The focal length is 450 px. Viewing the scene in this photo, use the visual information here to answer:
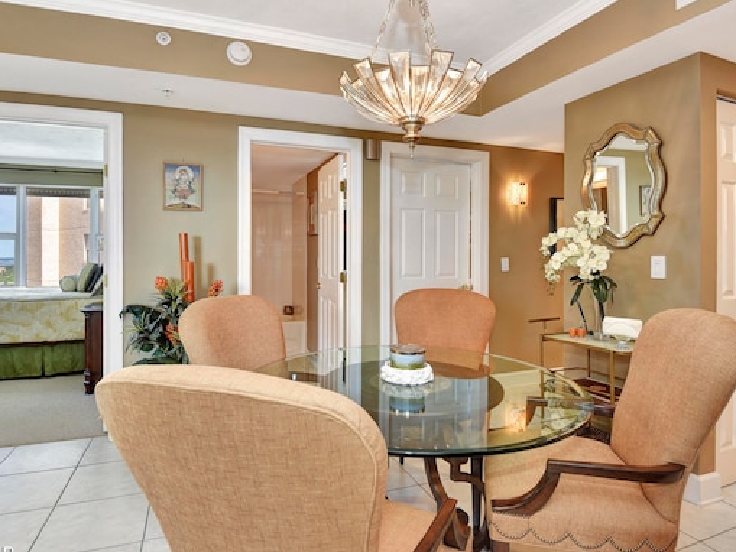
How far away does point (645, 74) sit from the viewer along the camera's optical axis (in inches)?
98.1

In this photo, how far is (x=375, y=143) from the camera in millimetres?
3570

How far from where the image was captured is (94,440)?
3.00 meters

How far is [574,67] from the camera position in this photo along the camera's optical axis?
8.12 ft

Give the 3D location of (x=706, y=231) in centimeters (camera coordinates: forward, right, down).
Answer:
(225, 166, -22)

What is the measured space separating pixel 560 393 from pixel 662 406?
369 millimetres

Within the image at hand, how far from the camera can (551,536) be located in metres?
1.35

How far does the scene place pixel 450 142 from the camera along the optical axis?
3853mm

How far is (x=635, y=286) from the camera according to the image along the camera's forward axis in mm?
2596

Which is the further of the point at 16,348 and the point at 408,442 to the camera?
the point at 16,348

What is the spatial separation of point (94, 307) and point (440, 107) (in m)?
3.48

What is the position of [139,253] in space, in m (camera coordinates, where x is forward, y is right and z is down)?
(3.03, -1.55, -0.15)

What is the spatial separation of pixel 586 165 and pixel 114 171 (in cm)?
303

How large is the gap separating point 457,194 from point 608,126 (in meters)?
1.41

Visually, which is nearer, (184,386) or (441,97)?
(184,386)

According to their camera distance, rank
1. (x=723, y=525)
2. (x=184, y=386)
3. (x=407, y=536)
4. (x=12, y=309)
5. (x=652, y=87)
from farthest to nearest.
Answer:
1. (x=12, y=309)
2. (x=652, y=87)
3. (x=723, y=525)
4. (x=407, y=536)
5. (x=184, y=386)

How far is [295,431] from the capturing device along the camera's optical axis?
0.65 meters

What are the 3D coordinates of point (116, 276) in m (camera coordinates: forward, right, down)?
(2.96, -1.67, 0.00)

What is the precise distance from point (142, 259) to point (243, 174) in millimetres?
910

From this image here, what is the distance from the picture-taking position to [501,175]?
4.08 meters

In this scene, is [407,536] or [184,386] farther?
[407,536]

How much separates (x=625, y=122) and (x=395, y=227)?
5.74 feet

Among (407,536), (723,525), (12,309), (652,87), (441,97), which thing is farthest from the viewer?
(12,309)
